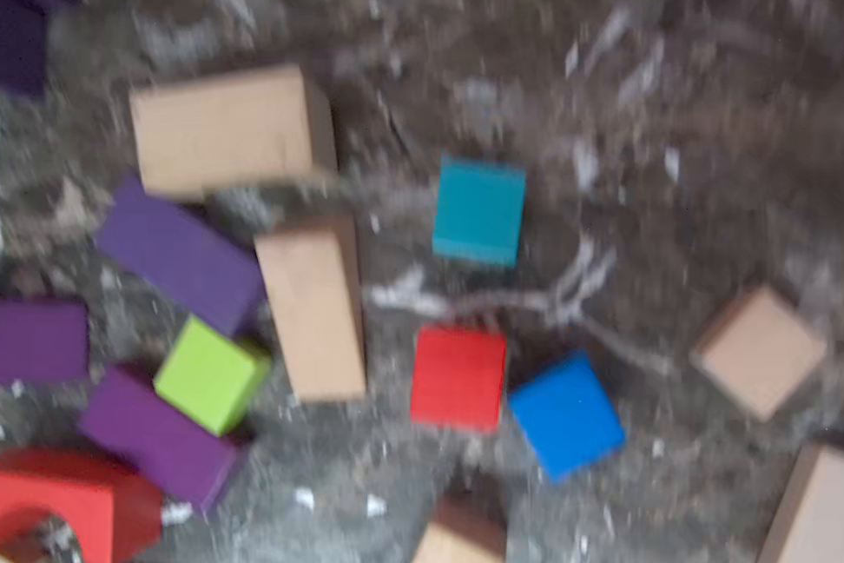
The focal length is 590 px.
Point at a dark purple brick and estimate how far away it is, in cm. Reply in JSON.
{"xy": [163, 244], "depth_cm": 21.2}
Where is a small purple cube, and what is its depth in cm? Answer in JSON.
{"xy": [13, 338], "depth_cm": 21.8}
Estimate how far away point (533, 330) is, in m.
0.219
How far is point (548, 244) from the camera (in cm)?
21.5
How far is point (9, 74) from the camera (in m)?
0.210
